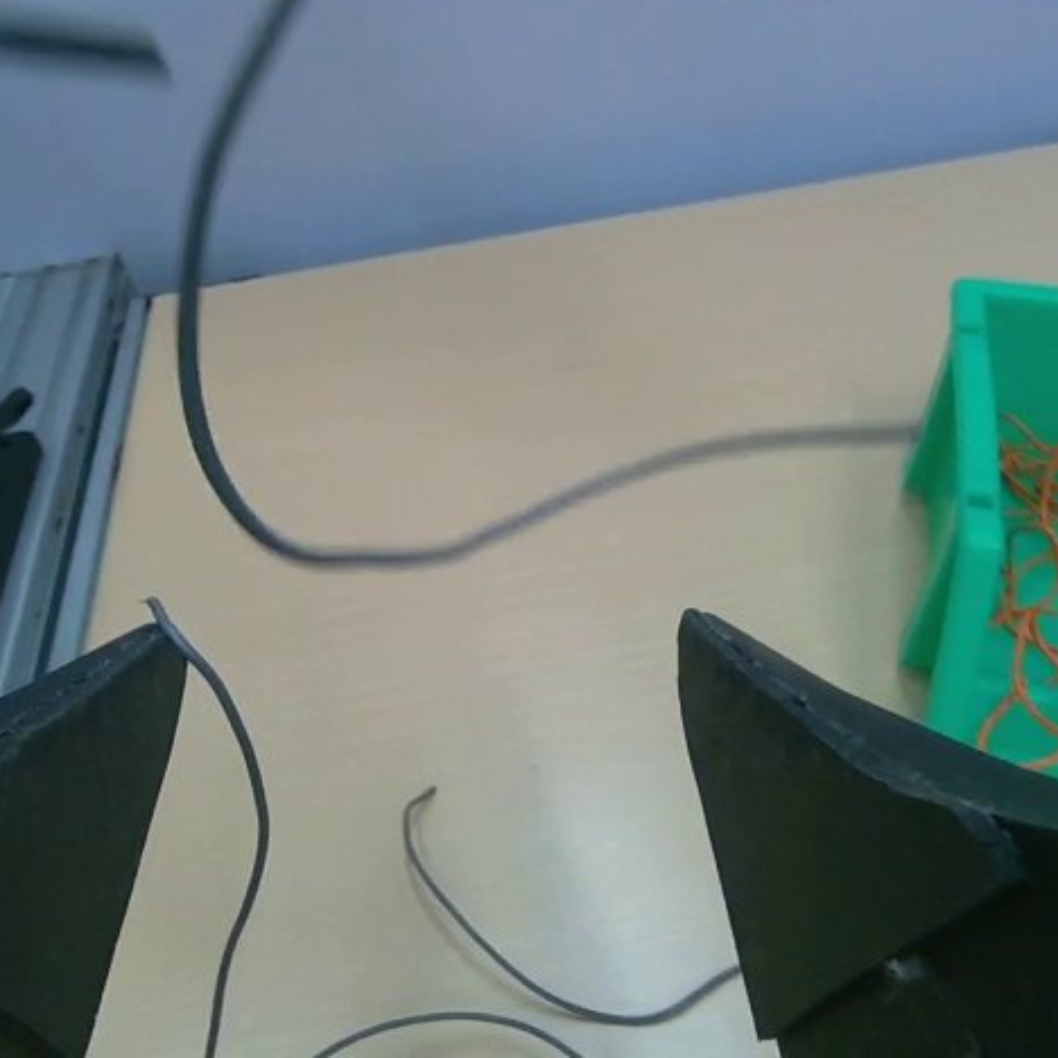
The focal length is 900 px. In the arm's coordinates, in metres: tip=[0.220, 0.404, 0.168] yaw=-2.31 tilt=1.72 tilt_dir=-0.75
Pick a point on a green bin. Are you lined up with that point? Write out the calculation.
Green bin: pixel (964, 516)
Spot straight below the gripper: (485, 993)
Error right in the image ≈ 0.144 m
Error up in the image ≈ 0.090 m
Image right, in the arm's axes = (cos(yaw), sin(yaw)) = (cos(-2.31), sin(-2.31)) = (-0.674, -0.739)
Image up, in the arm's axes = (-sin(yaw), cos(yaw)) = (0.739, -0.674)
Move = error right · image right + error up · image up = 0.144 · (-0.674, -0.739) + 0.090 · (0.739, -0.674) = (-0.031, -0.167) m
New position = tip + move = (0.220, 0.404) + (-0.031, -0.167) = (0.189, 0.237) m
Length of the move = √((-0.031)² + (-0.167)²) = 0.170 m
Lined up (within 0.02 m)? 0.170 ≥ 0.02, so no
